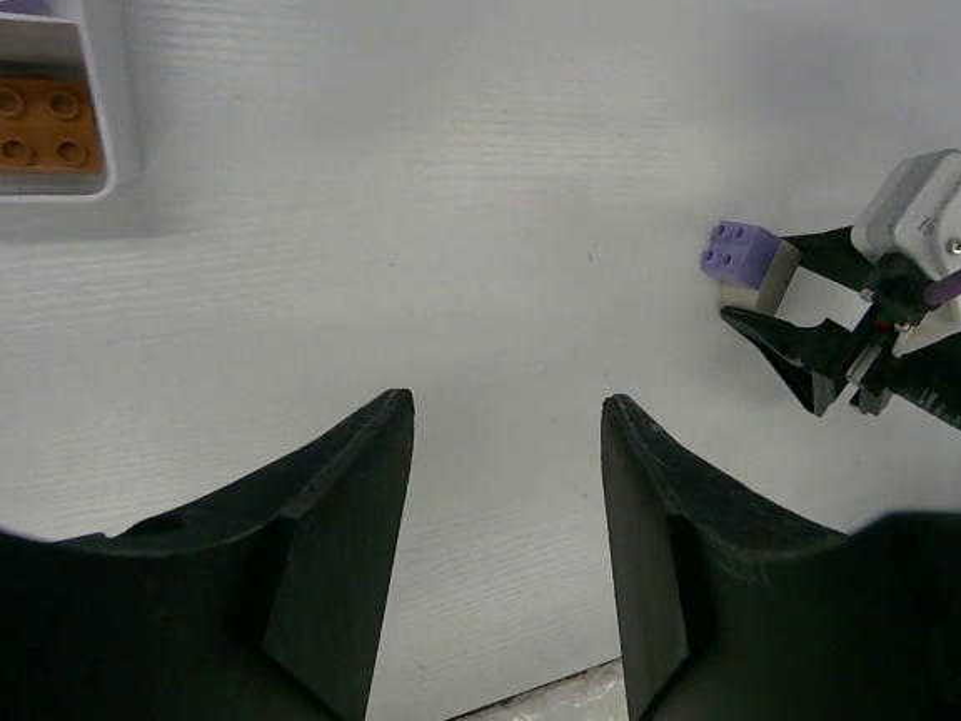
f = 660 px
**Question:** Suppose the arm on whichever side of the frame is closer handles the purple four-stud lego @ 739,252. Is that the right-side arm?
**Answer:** yes

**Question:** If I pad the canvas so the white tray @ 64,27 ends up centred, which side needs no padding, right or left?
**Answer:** right

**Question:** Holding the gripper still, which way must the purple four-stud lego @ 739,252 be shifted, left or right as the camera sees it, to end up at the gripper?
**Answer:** left

